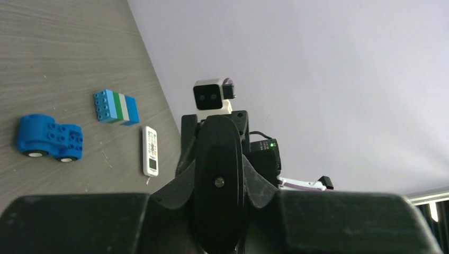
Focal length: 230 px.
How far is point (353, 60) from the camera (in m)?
0.736
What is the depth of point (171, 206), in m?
0.042
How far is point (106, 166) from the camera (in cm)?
46.6
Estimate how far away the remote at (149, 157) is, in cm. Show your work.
Actual size ≈ 13.4 cm
Edge pixels: (149, 127), (150, 176)
Apparent size = √((150 - 149)² + (176 - 127)²) = 49 px
Depth = focal length × actual size / apparent size = 230 × 13.4 / 49 = 62.9 cm
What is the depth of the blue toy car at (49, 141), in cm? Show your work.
Actual size ≈ 5.4 cm
Edge pixels: (48, 154), (53, 119)
Apparent size = √((53 - 48)² + (154 - 119)²) = 35 px
Depth = focal length × actual size / apparent size = 230 × 5.4 / 35 = 35.5 cm
